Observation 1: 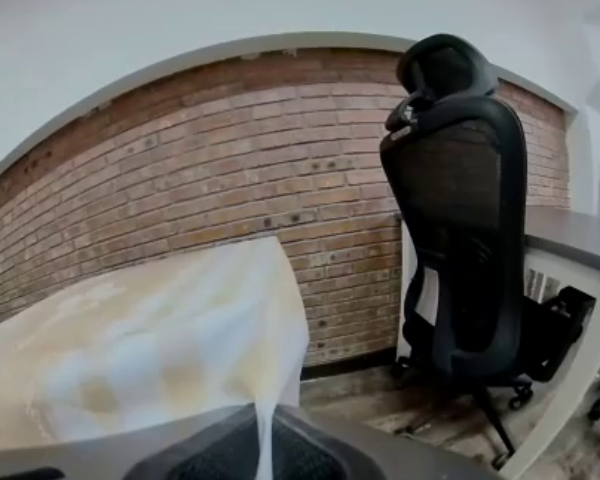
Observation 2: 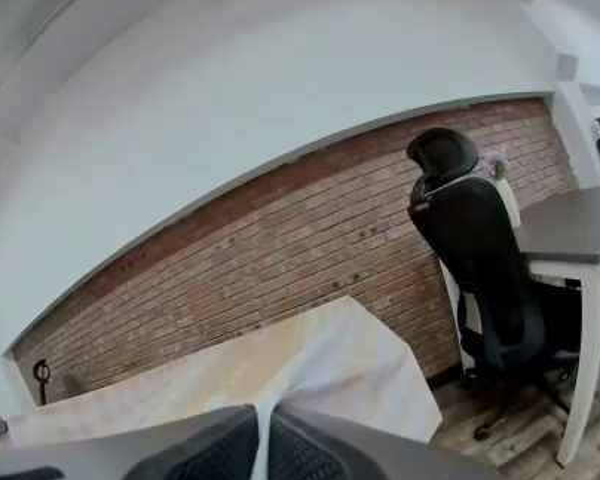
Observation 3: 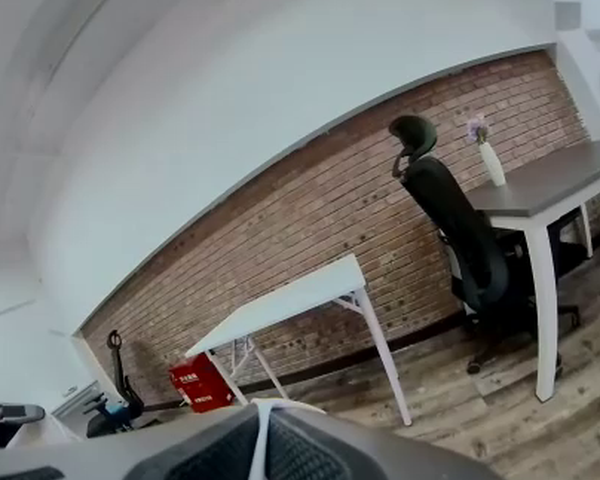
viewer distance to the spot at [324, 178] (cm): 139.1
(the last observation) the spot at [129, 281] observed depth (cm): 173.0
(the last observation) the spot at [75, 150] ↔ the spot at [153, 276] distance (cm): 155.5
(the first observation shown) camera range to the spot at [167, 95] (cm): 75.1
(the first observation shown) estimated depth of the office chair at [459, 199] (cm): 45.7
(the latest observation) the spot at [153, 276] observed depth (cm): 167.2
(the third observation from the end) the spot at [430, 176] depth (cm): 52.4
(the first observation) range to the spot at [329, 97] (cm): 85.4
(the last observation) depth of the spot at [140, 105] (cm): 140.6
